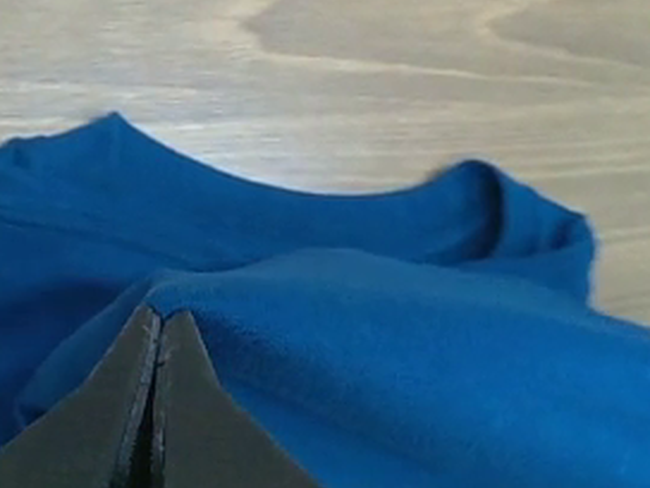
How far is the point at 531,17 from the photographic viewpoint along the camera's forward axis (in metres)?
0.377

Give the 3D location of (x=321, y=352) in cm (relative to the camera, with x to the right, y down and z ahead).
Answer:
(-0.1, 1.9, 16.5)

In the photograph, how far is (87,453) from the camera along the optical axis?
3.38 inches

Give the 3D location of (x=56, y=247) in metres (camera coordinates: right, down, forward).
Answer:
(-0.075, 0.001, 0.254)

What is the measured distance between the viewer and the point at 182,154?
28.5cm

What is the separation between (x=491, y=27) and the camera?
364 millimetres

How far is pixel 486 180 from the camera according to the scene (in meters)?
0.347

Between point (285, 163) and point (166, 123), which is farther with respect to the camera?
point (285, 163)

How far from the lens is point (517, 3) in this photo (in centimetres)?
37.3

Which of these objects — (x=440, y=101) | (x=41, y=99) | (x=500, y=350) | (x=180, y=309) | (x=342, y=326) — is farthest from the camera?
(x=440, y=101)

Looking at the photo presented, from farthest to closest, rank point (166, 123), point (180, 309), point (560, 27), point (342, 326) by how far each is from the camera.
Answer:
point (560, 27), point (166, 123), point (342, 326), point (180, 309)

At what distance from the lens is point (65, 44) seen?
268mm

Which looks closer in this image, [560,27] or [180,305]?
[180,305]

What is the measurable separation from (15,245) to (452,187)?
0.161 m

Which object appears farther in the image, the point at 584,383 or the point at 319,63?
the point at 319,63

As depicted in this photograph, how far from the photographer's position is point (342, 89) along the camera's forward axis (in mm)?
324

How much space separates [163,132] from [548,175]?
0.163 metres

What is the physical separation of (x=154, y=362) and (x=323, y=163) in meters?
0.205

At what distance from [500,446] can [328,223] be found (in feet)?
0.419

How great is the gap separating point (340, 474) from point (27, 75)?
0.489 feet

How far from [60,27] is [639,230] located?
0.253 metres

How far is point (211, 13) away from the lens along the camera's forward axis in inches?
11.68

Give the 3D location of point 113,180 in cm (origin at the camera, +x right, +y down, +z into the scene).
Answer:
(-6.3, -1.9, 27.1)
